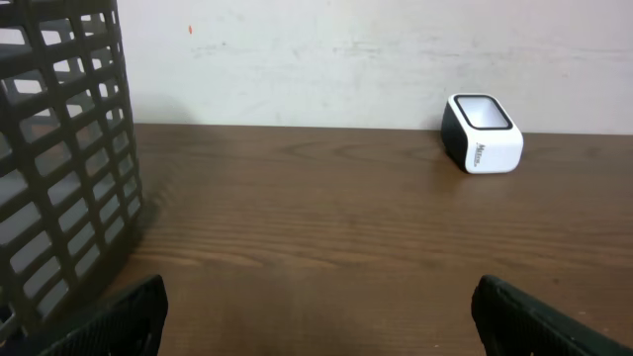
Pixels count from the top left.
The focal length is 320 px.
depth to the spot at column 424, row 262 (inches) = 13.0
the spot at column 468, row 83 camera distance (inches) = 22.6
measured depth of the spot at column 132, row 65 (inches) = 22.2
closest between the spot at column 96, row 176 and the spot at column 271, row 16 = spot at column 96, row 176
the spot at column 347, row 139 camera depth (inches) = 22.5
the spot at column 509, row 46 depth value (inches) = 21.3
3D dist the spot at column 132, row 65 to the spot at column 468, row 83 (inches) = 23.6
